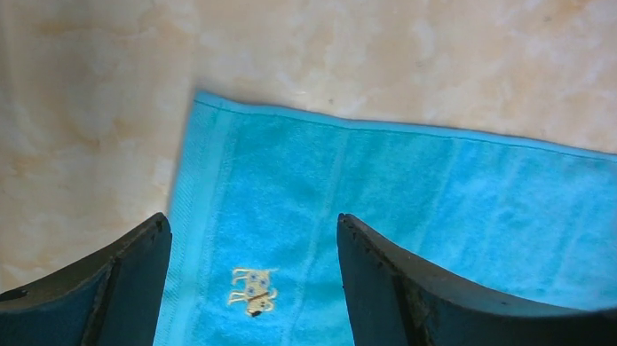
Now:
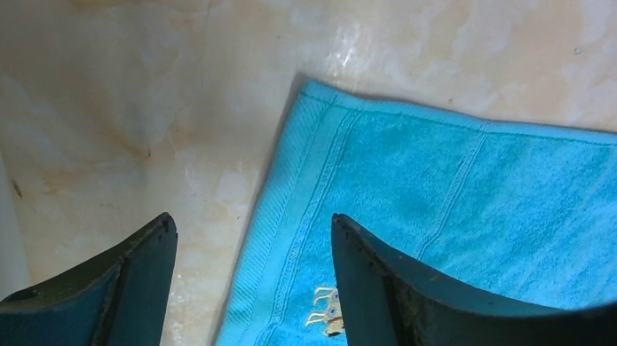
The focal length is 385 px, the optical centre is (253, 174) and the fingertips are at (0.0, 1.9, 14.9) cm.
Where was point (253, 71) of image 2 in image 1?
[175, 78]
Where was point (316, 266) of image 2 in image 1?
[230, 247]
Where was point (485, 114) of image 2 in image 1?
[355, 113]
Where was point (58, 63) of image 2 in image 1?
[28, 72]
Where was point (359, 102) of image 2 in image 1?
[240, 106]
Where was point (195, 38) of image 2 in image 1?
[130, 54]
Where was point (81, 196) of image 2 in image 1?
[42, 178]
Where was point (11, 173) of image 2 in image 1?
out of view
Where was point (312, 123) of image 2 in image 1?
[207, 124]
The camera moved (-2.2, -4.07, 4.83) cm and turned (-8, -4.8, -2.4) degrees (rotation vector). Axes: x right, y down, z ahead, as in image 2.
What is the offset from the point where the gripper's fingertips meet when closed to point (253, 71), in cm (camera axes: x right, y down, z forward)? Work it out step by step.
In image 1: (175, 78)
Lens distortion: small
With the camera's turn undone = (175, 78) rotated by (8, 4.8, 2.4) degrees = (211, 17)
Disparity in y = 17 - 71 = -54 px
Pixels from centre = 17 - 174 = -157 px
Depth = (focal length * move down - pixels from centre * move ahead) / disparity = (385 * (-4.07) - (-157) * 4.83) / (-54) = (-1566.95 - (-758.31)) / (-54) = -808.64 / (-54) = 15.0 cm
Right of the camera = (x - centre x) * depth / focal length = (253 - 253) * 15.0 / 385 = 0.0 cm
Down from the camera = (y - centre y) * depth / focal length = (71 - 174) * 15.0 / 385 = -4.0 cm
From the fingertips = (right, down, depth) - fingertips = (0.0, -4.0, 15.0) - (0.0, 1.9, 14.9) = (0.0, -5.9, 0.1) cm
Would closing now pinch that exact spot? no
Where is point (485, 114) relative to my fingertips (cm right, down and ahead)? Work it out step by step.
In image 1: (355, 113)
Lens distortion: small
With the camera's turn undone = (355, 113) rotated by (8, 4.8, 2.4) degrees = (398, 59)
Disparity in x = 398 - 485 = -87 px
Pixels from centre = 398 - 253 = 145 px
Depth = (focal length * move right - pixels from centre * move ahead) / disparity = (385 * (-2.2) - 145 * 4.83) / (-87) = (-847 - 700.35) / (-87) = -1547.35 / (-87) = 17.8 cm
Right of the camera: about 10.9 cm
Down from the camera: about -2.8 cm
From the fingertips = (right, down, depth) - fingertips = (10.9, -2.8, 17.8) - (0.0, 1.9, 14.9) = (10.9, -4.7, 2.9) cm
Would closing now pinch that exact spot? no
